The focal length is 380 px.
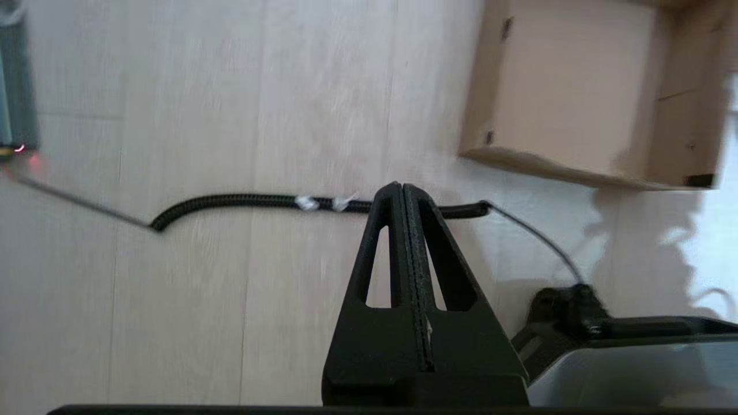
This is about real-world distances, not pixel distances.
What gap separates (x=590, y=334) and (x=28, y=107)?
84.6 cm

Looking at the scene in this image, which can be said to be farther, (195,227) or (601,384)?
(195,227)

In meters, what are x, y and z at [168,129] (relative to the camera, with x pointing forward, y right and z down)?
(0.605, -0.315, -0.132)

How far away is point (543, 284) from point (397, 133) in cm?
35.9

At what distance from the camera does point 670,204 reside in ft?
2.138

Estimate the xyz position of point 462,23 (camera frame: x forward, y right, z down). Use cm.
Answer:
(59.7, 15.8, -30.1)

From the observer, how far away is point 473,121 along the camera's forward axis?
0.573 meters

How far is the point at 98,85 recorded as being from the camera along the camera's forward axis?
59.6 cm

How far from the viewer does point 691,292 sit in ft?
2.163

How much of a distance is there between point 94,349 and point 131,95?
1.367ft

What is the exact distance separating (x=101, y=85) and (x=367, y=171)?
443mm

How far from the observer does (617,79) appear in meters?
0.618

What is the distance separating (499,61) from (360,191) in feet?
0.933

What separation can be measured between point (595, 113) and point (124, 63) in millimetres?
770

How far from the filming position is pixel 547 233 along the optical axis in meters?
0.637

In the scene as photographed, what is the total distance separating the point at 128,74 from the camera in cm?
59.6

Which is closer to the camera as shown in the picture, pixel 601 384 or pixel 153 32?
pixel 601 384

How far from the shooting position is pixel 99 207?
60.6cm

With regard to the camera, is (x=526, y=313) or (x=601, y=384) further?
(x=526, y=313)

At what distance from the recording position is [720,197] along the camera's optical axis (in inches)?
25.83

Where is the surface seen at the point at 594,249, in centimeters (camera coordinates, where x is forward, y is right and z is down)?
(64.5, 40.0, 6.6)
